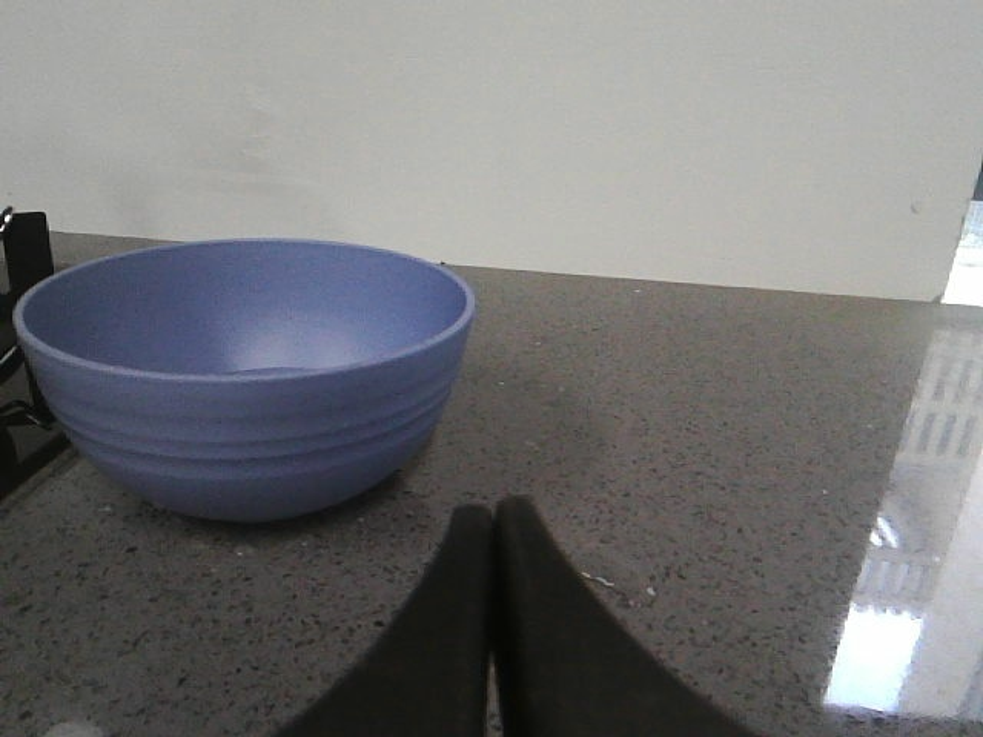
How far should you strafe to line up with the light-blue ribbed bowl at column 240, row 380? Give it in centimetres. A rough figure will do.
Left: 7 centimetres

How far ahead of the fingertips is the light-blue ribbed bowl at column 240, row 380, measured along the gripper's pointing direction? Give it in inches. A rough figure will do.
Around 3 inches

